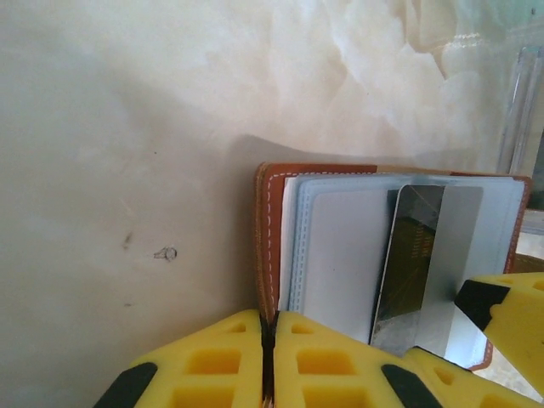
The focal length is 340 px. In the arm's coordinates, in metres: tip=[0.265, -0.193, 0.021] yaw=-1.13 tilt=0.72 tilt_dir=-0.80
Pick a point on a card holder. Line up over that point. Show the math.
Card holder: at (340, 246)
Where the gripper would land: (250, 315)
Error right in the picture ≈ 0.026 m
Error up in the picture ≈ 0.020 m
Picture right, in the arm's axes = (cos(yaw), sin(yaw)) = (cos(-1.13), sin(-1.13)) = (0.427, -0.904)
Picture up, in the arm's axes = (-sin(yaw), cos(yaw)) = (0.904, 0.427)
Move = error right × picture right + error up × picture up = 0.026 × (0.427, -0.904) + 0.020 × (0.904, 0.427) = (0.029, -0.015) m
Target = tip + move = (0.265, -0.193) + (0.029, -0.015) = (0.294, -0.208) m
Length of the move = √(0.029² + (-0.015)²) = 0.033 m
Already lined up (within 0.02 m)? 0.033 ≥ 0.02, so no
